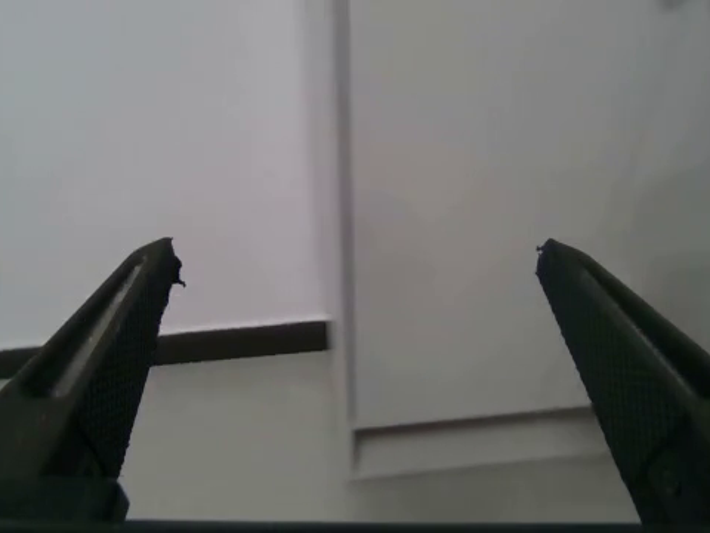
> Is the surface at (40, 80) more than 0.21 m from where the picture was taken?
Yes.
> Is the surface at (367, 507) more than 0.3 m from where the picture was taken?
Yes.
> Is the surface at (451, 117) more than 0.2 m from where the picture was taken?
Yes.
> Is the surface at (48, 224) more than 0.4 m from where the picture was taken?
Yes.
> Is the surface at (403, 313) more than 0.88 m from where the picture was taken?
No.
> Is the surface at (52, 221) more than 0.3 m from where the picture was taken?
Yes.
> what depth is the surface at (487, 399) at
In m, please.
0.522 m.
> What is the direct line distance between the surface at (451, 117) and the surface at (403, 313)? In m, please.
0.171 m.
